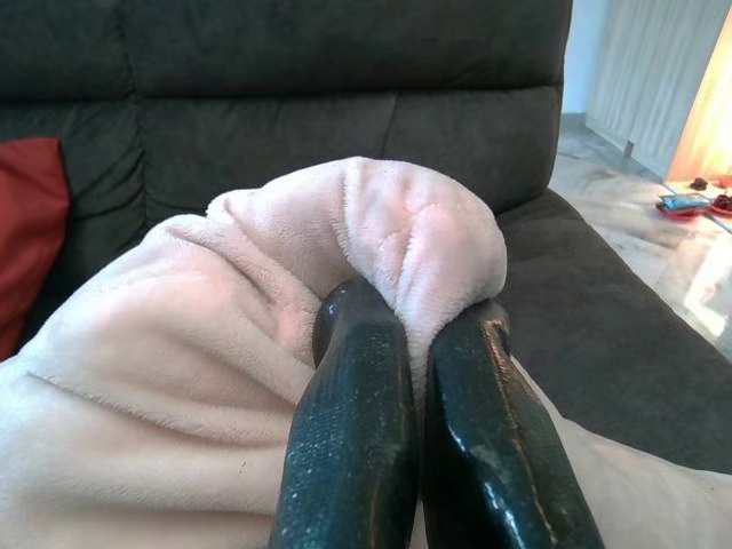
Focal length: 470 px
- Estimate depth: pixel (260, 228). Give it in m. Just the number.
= 0.109
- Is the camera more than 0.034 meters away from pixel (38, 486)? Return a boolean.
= True
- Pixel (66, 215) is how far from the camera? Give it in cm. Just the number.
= 71.9
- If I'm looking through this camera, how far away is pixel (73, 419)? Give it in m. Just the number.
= 0.085
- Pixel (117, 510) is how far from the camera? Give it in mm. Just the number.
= 84
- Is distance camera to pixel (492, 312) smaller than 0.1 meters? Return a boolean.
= True
